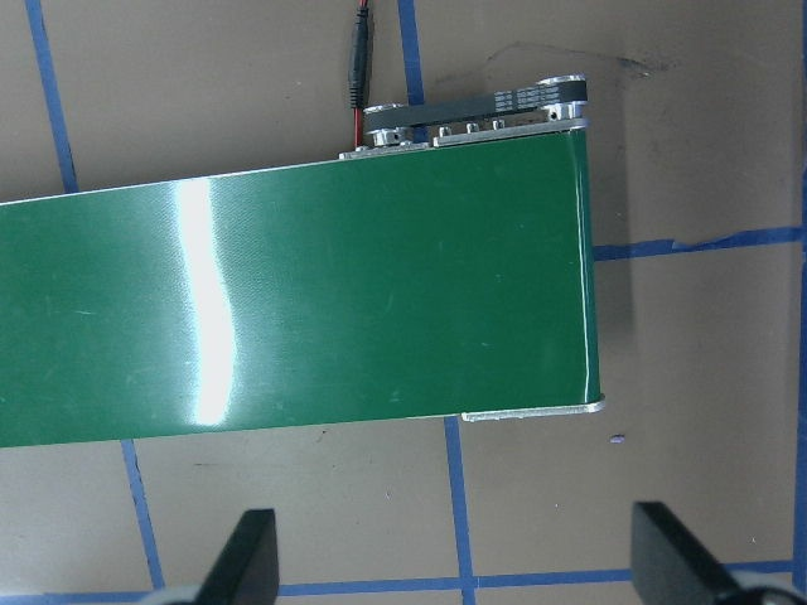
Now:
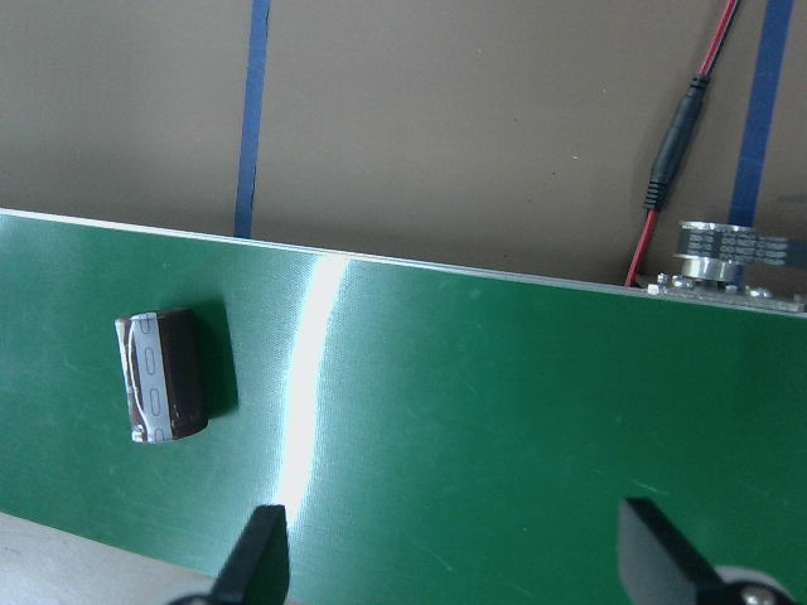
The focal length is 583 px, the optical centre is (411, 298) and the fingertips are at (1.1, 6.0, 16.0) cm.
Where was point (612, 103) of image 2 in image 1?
[311, 38]
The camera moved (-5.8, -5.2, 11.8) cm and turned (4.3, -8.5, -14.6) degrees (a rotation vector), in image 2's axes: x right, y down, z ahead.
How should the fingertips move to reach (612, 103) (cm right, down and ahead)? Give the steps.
In image 1: (311, 38)
Lens distortion: small
With the camera's turn undone = (311, 38) rotated by (-4.3, 8.5, 14.6) degrees = (460, 85)
Disparity in x = 460 - 612 = -152 px
Pixels from centre = 460 - 411 = 49 px
Depth = (focal length * move right - pixels from centre * move ahead) / disparity = (583 * (-5.8) - 49 * 11.8) / (-152) = (-3381.4 - 578.2) / (-152) = -3959.6 / (-152) = 26.1 cm
Right of the camera = (x - centre x) * depth / focal length = (612 - 411) * 26.1 / 583 = 9.0 cm
Down from the camera = (y - centre y) * depth / focal length = (103 - 298) * 26.1 / 583 = -8.7 cm
From the fingertips = (right, down, depth) - fingertips = (9.0, -8.7, 26.1) - (1.1, 6.0, 16.0) = (7.9, -14.7, 10.1) cm
Is that point where the fingertips would close? no
